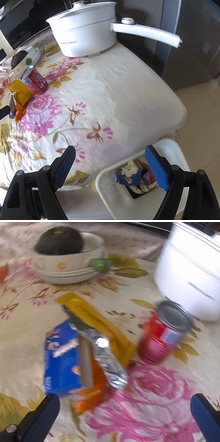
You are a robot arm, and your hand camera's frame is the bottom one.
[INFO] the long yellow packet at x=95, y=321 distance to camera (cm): 17.3
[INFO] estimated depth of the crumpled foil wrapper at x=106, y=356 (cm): 15.8
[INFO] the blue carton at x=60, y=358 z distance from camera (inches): 6.3
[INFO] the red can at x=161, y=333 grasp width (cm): 4.5
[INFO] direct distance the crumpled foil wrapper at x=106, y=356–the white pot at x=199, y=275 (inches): 9.0
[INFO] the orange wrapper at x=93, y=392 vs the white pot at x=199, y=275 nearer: orange wrapper
